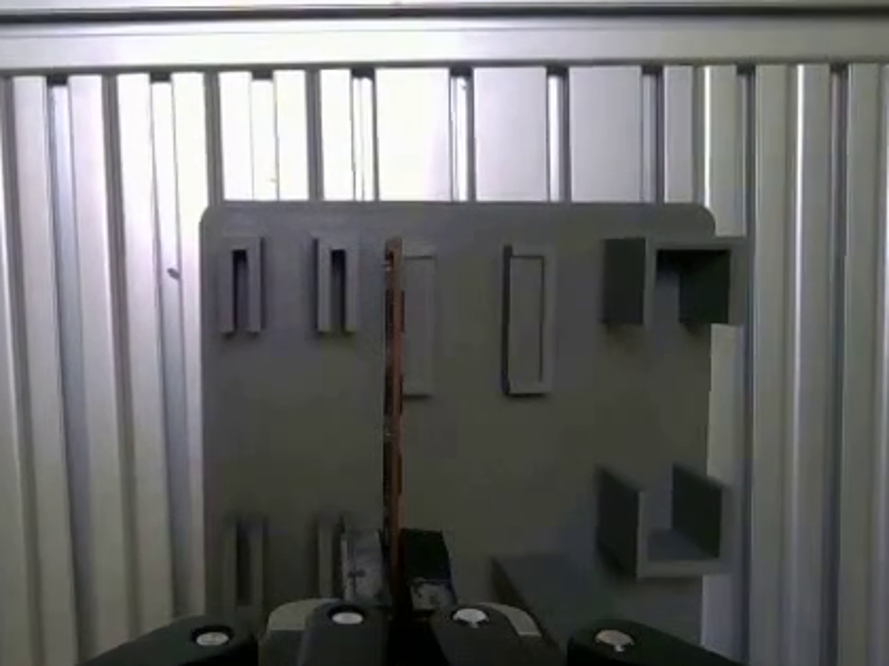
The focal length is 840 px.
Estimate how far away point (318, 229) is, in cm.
32.4
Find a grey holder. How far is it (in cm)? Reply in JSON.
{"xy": [686, 546], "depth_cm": 32.0}
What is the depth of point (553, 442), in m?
0.338
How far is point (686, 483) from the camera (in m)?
0.331
